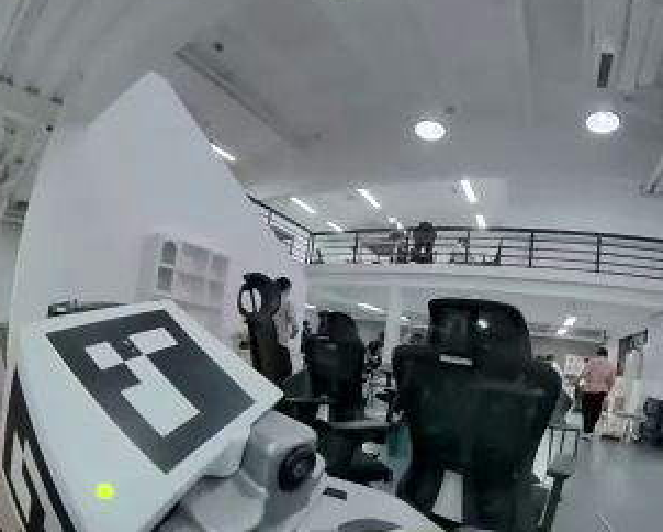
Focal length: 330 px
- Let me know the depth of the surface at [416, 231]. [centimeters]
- 721 cm.
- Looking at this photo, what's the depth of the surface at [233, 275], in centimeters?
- 463 cm.
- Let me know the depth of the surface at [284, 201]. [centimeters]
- 877 cm.
